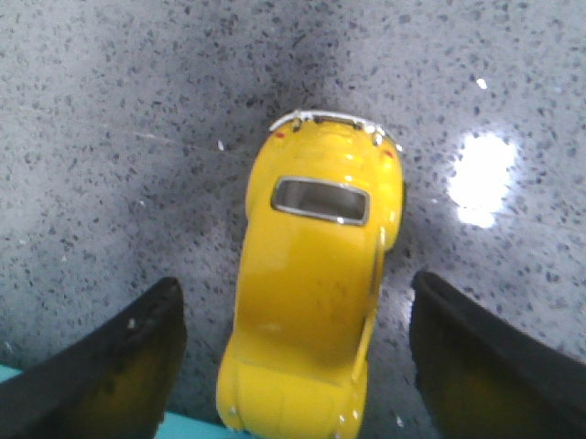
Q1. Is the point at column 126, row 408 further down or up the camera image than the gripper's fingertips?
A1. Down.

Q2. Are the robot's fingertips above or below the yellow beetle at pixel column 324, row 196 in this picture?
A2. Below.

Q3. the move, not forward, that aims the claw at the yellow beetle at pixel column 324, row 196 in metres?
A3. Right: 0.008 metres, up: 0.033 metres.

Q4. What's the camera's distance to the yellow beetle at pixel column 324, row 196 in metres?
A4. 0.115 metres.

